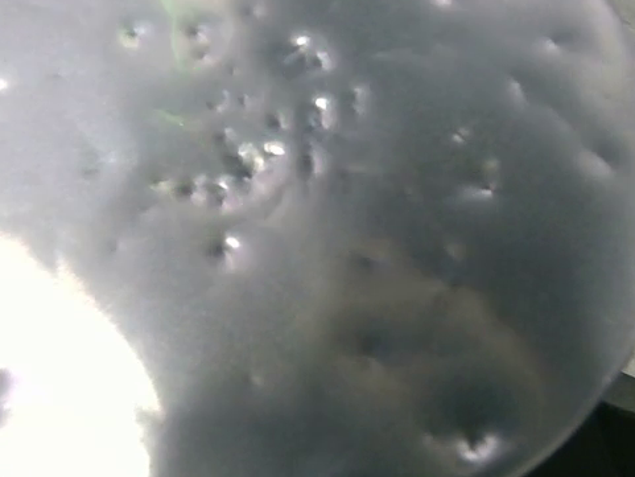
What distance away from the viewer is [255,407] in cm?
5.2

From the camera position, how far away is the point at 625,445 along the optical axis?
2.37 inches

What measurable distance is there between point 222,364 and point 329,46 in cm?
3.8

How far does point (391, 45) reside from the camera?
0.06 metres

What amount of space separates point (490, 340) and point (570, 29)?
0.04 meters

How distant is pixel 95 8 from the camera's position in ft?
0.20

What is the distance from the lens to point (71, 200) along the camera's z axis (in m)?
0.06

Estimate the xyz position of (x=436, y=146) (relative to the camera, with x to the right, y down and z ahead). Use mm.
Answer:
(13, -10, 57)

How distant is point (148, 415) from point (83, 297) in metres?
0.01

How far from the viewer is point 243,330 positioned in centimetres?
5.3

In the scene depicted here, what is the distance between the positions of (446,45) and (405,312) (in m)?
0.03

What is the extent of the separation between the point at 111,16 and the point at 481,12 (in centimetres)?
4.4

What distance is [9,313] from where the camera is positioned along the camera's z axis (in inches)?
2.04

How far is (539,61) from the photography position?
6.0 centimetres

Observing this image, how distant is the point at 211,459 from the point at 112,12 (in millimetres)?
51

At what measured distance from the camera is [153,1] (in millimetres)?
62

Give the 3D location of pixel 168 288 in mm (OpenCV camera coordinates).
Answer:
(-15, 5, 53)

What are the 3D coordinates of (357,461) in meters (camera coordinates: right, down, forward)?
(0.004, 0.022, 0.051)
